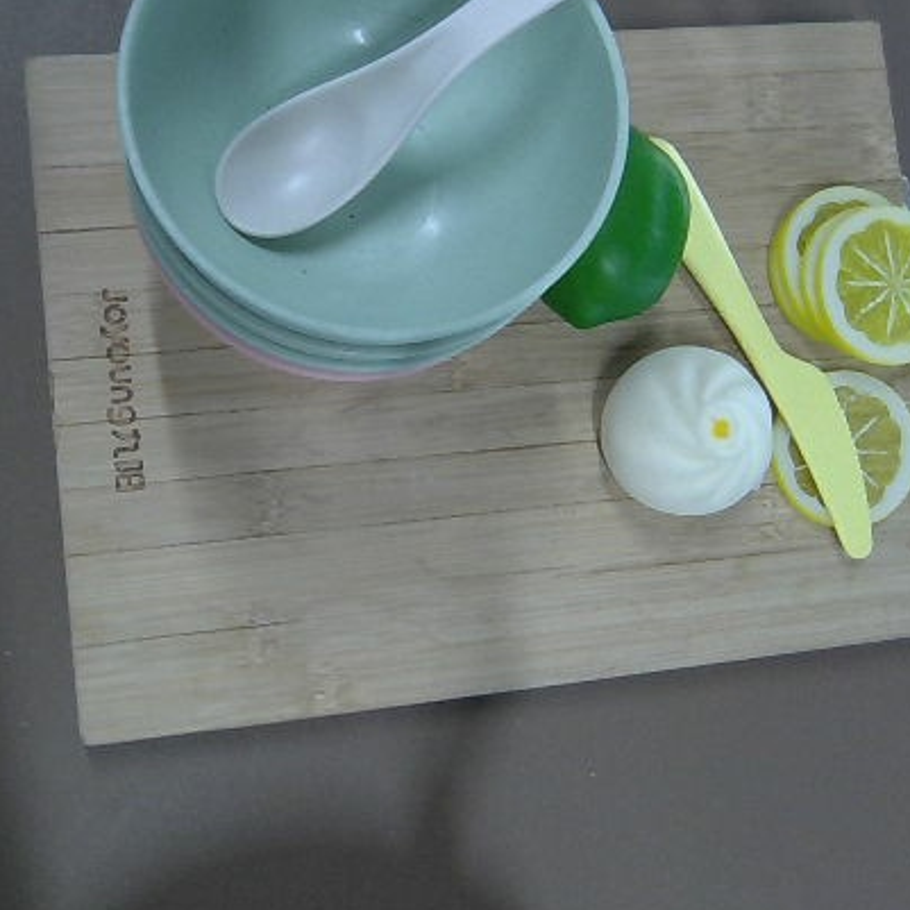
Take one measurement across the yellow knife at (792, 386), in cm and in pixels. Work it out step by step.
True span: about 16.5 cm
Endpoints: (654, 138), (870, 524)
Span in pixels = sqrt((870 - 654)^2 + (524 - 138)^2) = 442 px
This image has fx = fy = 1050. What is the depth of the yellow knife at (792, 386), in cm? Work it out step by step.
Distance = focal length * true span / span in pixels = 1050 * 16.5 / 442 = 39.2 cm
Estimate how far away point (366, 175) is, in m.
0.308
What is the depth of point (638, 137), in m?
0.350
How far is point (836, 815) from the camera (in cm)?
39.1
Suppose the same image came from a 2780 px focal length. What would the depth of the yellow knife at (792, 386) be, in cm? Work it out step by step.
Distance = focal length * true span / span in pixels = 2780 * 16.5 / 442 = 103.8 cm
